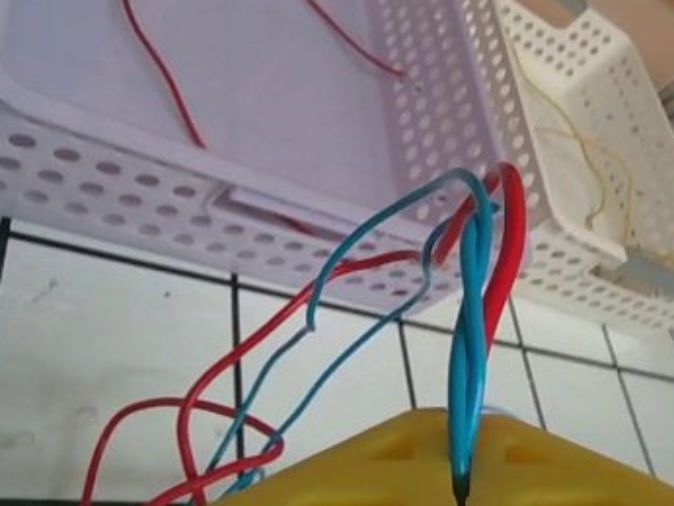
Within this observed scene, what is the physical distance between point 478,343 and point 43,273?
0.262 meters

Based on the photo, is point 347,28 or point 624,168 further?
point 624,168

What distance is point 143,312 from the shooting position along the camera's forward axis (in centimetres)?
33.4

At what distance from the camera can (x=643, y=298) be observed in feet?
1.656

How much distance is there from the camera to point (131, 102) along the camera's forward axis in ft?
1.251

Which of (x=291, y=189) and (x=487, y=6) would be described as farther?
(x=487, y=6)

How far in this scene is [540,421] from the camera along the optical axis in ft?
1.482

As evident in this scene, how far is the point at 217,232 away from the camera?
33.1 centimetres

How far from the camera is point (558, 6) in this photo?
63.3cm

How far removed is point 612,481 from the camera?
73mm

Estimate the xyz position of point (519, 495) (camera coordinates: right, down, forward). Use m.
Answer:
(0.017, 0.023, 0.073)

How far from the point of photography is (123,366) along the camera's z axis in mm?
318

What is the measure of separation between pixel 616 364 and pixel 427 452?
49.2cm

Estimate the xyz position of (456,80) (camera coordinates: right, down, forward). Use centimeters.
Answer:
(7.3, -10.5, 45.7)

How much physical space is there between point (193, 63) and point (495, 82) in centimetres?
19.2

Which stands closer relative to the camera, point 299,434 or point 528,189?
point 299,434

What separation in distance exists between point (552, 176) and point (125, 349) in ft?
1.305

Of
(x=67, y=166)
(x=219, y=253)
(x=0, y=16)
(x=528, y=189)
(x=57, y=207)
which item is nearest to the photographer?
(x=0, y=16)

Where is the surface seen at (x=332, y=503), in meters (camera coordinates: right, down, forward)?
(0.000, 0.023, 0.076)

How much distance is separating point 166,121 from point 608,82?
0.449 metres

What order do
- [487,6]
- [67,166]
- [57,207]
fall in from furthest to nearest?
[487,6]
[57,207]
[67,166]

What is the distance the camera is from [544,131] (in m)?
0.642

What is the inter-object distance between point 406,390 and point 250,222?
0.133 meters
